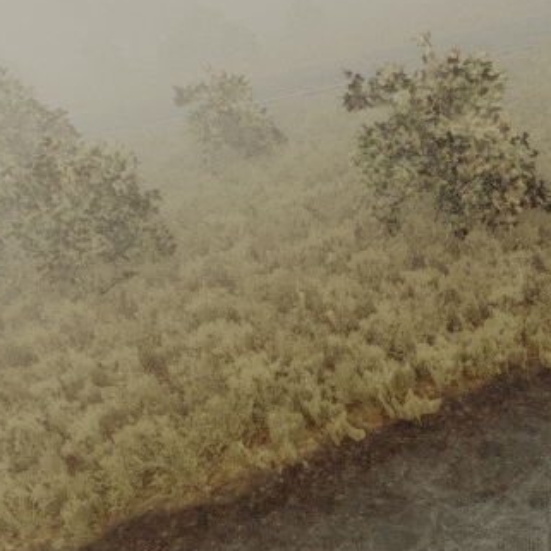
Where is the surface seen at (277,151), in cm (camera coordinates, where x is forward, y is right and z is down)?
(1439, 9, -311)

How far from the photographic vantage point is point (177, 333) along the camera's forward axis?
8.47 m

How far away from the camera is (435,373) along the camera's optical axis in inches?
236

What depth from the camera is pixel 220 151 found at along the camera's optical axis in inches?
633

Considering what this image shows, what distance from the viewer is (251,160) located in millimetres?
15003

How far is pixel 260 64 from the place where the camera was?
32.0m

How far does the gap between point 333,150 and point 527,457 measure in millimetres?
9950

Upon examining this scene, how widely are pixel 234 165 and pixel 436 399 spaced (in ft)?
31.8

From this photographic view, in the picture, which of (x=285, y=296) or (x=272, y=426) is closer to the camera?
(x=272, y=426)

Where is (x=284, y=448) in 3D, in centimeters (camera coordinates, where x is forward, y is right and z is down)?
(567, 10, 184)

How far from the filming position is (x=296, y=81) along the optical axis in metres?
24.0

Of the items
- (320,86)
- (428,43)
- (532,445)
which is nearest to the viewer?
(532,445)

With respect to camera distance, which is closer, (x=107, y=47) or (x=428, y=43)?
(x=428, y=43)

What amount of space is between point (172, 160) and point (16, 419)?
11129 mm

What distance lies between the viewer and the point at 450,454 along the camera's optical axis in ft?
17.2

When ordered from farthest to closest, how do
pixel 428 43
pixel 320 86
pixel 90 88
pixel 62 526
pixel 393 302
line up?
1. pixel 90 88
2. pixel 320 86
3. pixel 428 43
4. pixel 393 302
5. pixel 62 526

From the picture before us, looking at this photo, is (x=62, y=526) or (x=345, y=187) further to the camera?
(x=345, y=187)

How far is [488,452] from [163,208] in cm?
962

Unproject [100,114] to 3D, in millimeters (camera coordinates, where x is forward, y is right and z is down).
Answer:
(28172, -8461, -7757)

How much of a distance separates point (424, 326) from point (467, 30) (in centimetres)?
2614

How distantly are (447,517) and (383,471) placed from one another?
2.57 feet

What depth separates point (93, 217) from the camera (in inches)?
370

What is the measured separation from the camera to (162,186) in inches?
579
